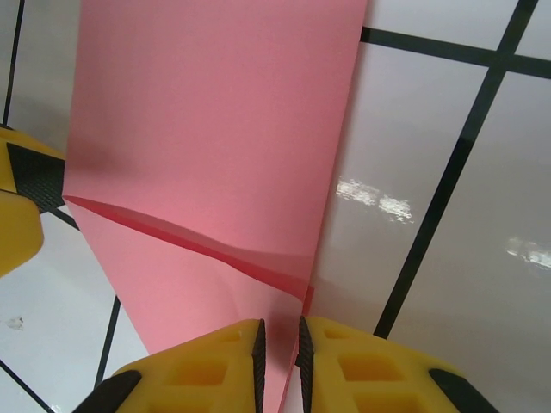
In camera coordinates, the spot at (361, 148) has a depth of 0.097 m.
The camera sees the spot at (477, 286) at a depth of 0.087 m.
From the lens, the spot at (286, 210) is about 0.108 m away.
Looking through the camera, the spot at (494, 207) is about 0.085 m away.
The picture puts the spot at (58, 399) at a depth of 0.168 m.
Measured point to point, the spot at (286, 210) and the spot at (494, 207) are 0.056 m apart.
